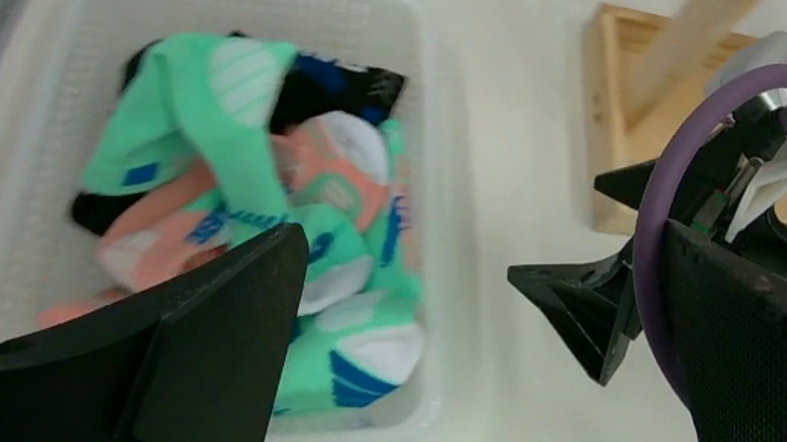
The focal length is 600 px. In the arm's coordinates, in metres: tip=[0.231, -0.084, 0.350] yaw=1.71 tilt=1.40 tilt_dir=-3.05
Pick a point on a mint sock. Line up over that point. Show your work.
Mint sock: at (356, 353)
Spot straight below the gripper: (370, 388)
Error right in the image ≈ -0.011 m
Error up in the image ≈ 0.017 m
Image right, in the arm's axes = (cos(yaw), sin(yaw)) = (cos(1.71), sin(1.71)) = (-0.139, 0.990)
Image up, in the arm's axes = (-sin(yaw), cos(yaw)) = (-0.990, -0.139)
Move = error right × image right + error up × image up = -0.011 × (-0.139, 0.990) + 0.017 × (-0.990, -0.139) = (-0.015, -0.013) m
Goal = tip + move = (0.231, -0.084) + (-0.015, -0.013) = (0.216, -0.097) m
Distance to move = √((-0.015)² + (-0.013)²) = 0.01985 m
Lined up to begin with (within 0.02 m)? 0.01985 < 0.02, so yes
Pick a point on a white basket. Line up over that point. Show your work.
White basket: at (132, 3)
Spot straight below the gripper: (370, 388)
Error right in the image ≈ -0.206 m
Error up in the image ≈ 0.269 m
Image right, in the arm's axes = (cos(yaw), sin(yaw)) = (cos(1.71), sin(1.71)) = (-0.139, 0.990)
Image up, in the arm's axes = (-sin(yaw), cos(yaw)) = (-0.990, -0.139)
Move = error right × image right + error up × image up = -0.206 × (-0.139, 0.990) + 0.269 × (-0.990, -0.139) = (-0.238, -0.241) m
Goal = tip + move = (0.231, -0.084) + (-0.238, -0.241) = (-0.007, -0.325) m
Distance to move = √((-0.238)² + (-0.241)²) = 0.339 m
Lined up to begin with (within 0.02 m)? 0.339 ≥ 0.02, so no
